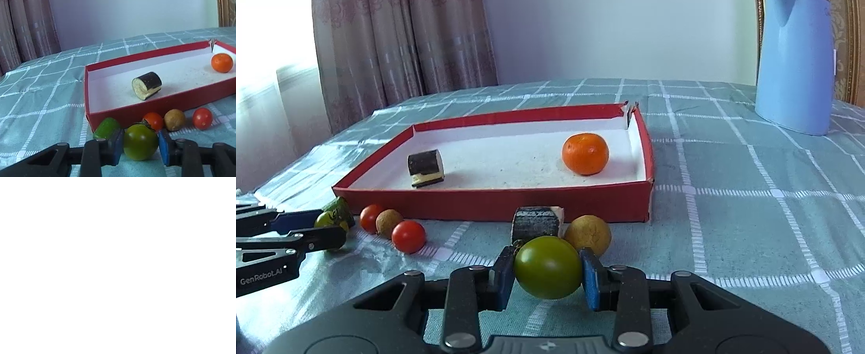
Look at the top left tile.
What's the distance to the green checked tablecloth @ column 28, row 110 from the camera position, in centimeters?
Approximately 28.9 centimeters
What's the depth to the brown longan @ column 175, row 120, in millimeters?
Approximately 200 millimeters
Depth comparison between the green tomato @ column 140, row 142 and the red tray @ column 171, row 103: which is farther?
The red tray
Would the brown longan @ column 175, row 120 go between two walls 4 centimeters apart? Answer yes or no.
Yes
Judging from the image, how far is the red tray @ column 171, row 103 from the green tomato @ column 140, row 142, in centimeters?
Approximately 8.7 centimeters
